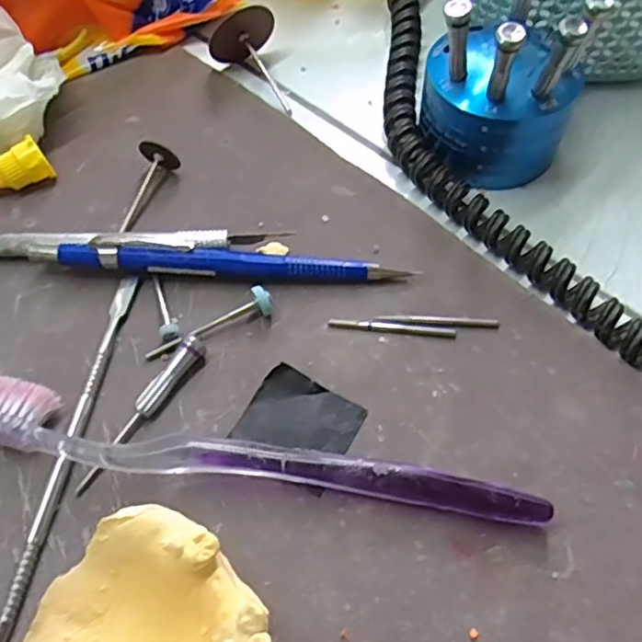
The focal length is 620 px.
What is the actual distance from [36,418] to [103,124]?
0.474 ft

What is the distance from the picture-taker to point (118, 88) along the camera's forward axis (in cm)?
28.8

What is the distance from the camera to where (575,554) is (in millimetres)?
178

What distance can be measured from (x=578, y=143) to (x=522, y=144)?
0.147ft

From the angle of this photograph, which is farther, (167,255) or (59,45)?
(59,45)

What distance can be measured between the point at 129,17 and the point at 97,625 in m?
0.266

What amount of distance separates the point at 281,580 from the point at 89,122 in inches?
8.32

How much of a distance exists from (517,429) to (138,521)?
0.385 feet

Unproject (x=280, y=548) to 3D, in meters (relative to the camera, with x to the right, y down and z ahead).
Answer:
(-0.012, 0.066, 0.180)

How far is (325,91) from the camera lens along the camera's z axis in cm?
28.9

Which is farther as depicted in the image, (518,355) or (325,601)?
(518,355)

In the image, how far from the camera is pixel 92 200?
25.3 centimetres

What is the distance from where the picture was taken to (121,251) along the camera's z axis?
223mm

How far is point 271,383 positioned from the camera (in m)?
0.206

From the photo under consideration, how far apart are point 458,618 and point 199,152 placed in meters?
0.202

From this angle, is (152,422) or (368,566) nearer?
(368,566)

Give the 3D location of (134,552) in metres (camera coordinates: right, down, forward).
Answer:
(-0.049, 0.061, 0.163)

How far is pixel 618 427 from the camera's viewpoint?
0.646 feet

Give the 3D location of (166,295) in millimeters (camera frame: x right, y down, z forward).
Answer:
(-56, -9, 226)

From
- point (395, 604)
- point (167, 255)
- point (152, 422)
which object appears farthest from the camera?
point (167, 255)

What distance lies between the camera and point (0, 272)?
23.3 cm

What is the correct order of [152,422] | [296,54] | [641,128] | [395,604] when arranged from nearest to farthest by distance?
[395,604] < [152,422] < [641,128] < [296,54]

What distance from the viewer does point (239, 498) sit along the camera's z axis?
188mm
